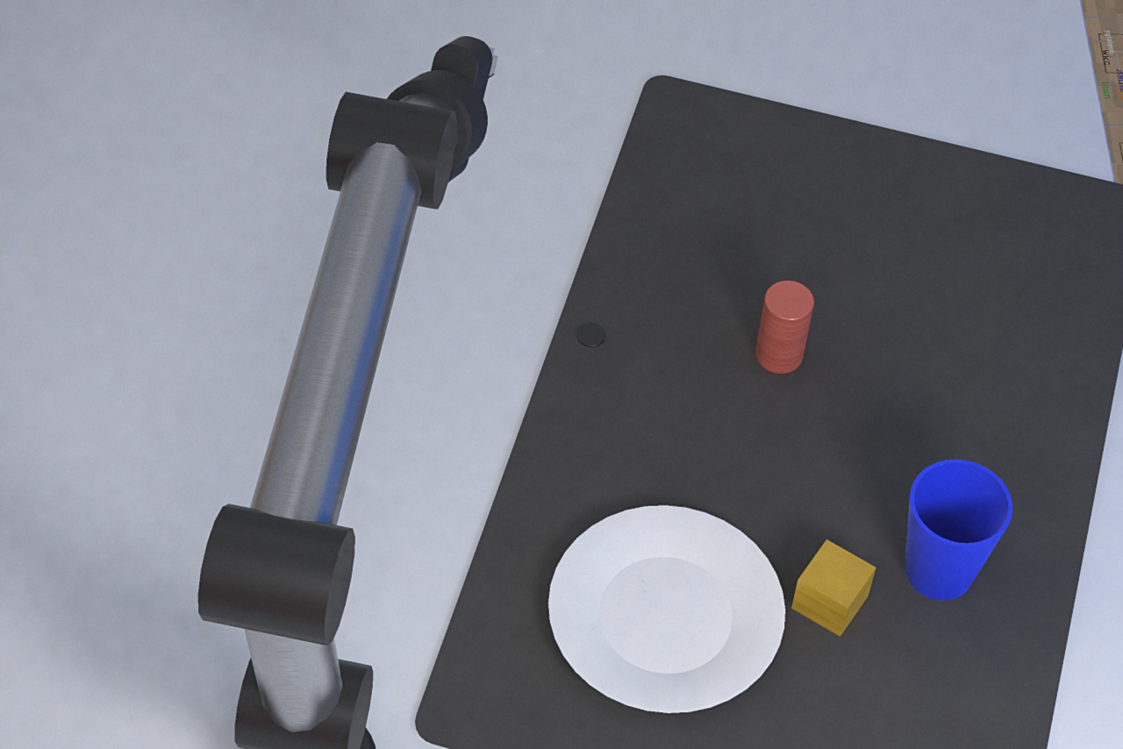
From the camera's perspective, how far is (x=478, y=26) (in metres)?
2.10

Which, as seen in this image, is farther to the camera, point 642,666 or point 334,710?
point 642,666

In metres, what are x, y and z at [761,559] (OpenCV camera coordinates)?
(0.148, 0.137, 1.778)

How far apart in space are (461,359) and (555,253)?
13.0 cm

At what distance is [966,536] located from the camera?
178.9 centimetres

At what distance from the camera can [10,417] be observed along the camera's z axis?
1848 mm

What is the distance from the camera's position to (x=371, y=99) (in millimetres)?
1646

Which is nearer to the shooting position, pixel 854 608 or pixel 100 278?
pixel 854 608

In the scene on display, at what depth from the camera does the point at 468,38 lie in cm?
177.5

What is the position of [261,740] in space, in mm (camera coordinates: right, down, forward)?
(-196, 239, 1565)

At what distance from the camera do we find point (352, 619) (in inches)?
69.21

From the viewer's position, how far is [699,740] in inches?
67.27

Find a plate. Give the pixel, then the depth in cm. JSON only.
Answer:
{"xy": [667, 609], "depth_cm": 176.4}

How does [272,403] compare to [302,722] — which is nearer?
[302,722]

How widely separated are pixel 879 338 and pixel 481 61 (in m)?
0.41

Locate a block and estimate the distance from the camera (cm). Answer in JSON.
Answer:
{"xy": [833, 588], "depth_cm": 173.6}

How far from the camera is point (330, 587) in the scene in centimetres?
137.2

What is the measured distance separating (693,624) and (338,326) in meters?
0.41

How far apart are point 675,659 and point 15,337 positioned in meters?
0.58
